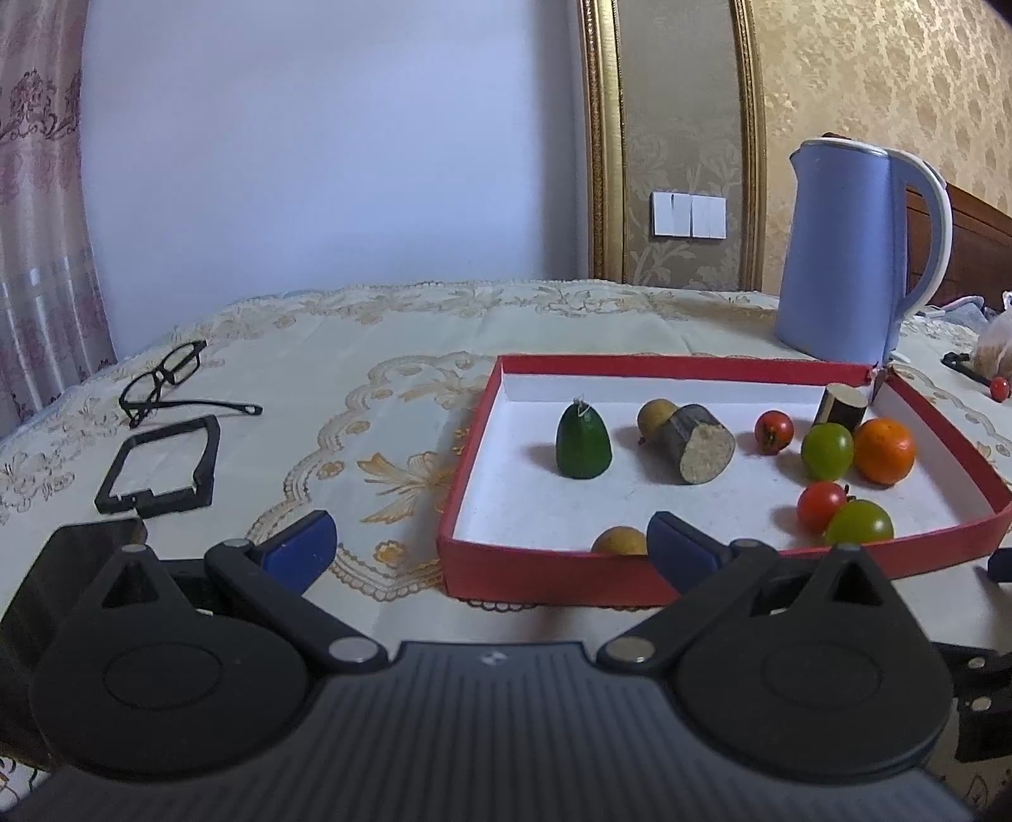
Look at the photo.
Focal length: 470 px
Question: If the arm drove the camera straight at either of the blue kettle or the dark green avocado at the same speed, which would leave more time to stop before impact?
Answer: the blue kettle

Question: Suppose the image were accidentally flipped horizontally. Would the blue kettle then show up to the right or left of the dark green avocado?
Answer: left

Question: If the items were numbered upward starting from the bottom of the picture, which of the blue kettle or the dark green avocado gets the larger number?
Answer: the blue kettle

Question: If the arm picks up objects in order from the left of the image to the right, which does it grab first, the blue kettle or the dark green avocado?
Answer: the dark green avocado

Question: Suppose you tipped the photo onto its side so its top edge faced right. Which of the orange at x=883, y=443 or the blue kettle would sit nearer the right edge?
Answer: the blue kettle

Question: Rotating the image by a full turn, which half holds the orange at x=883, y=443, right or left?
Answer: right

